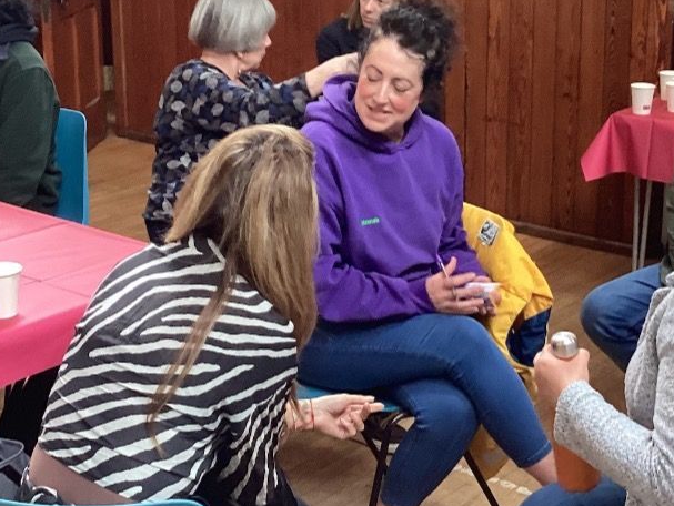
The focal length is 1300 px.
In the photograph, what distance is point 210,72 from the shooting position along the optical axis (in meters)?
3.08

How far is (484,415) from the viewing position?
8.40 ft

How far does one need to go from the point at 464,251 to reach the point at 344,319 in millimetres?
389

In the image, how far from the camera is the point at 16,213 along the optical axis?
2.92 m

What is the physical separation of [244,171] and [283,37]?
3.99 meters

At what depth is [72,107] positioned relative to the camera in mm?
6089

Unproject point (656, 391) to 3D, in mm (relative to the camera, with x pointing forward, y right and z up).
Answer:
(1549, 380, -164)

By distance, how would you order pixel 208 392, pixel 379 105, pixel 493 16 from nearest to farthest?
1. pixel 208 392
2. pixel 379 105
3. pixel 493 16

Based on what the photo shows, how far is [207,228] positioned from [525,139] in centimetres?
326

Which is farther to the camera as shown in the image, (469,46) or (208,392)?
(469,46)

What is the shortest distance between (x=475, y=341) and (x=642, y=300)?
72 centimetres

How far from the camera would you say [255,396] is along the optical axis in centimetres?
186

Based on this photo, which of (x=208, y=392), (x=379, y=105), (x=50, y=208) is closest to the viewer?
(x=208, y=392)

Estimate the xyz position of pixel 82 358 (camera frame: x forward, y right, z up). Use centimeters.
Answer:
(182, -35, -14)

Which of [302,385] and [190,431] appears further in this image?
[302,385]

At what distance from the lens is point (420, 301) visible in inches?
103

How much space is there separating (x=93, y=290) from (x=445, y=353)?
26.7 inches

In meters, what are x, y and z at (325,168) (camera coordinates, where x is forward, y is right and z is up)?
(2.61, -0.02, 0.17)

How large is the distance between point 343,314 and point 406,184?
0.31 meters

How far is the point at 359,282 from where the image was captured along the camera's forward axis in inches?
100

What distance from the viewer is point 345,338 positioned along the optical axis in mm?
2575

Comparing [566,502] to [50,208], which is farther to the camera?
[50,208]

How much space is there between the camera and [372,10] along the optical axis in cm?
390
